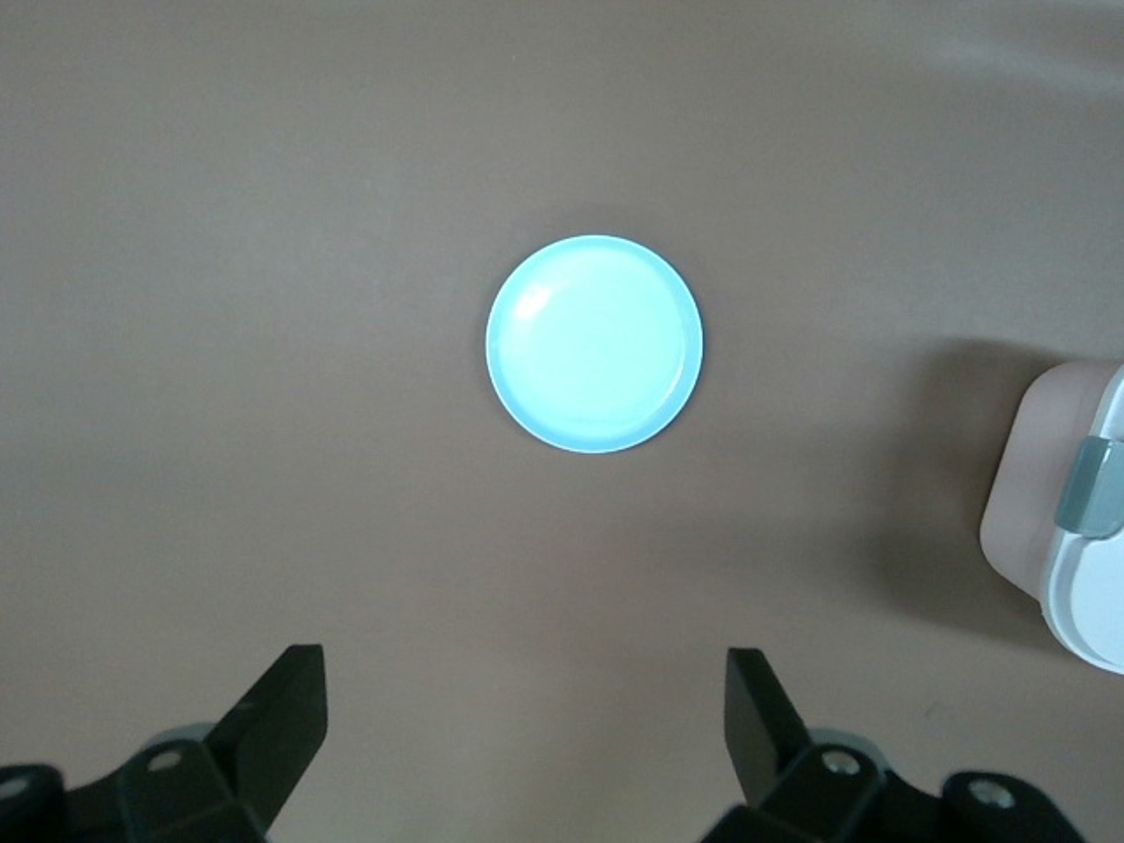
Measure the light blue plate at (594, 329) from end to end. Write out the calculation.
Actual size ≈ 18.6 cm
Edges: (594, 236), (594, 452)
Apparent size = 452 − 236 = 216 px
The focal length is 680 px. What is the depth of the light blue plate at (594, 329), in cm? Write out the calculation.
Distance = focal length × actual size / apparent size = 680 × 18.6 / 216 = 58.6 cm
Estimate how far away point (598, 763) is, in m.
0.647
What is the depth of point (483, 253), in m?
0.598
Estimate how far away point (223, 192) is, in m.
0.603
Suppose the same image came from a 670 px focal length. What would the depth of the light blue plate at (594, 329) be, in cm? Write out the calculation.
Distance = focal length × actual size / apparent size = 670 × 18.6 / 216 = 57.7 cm
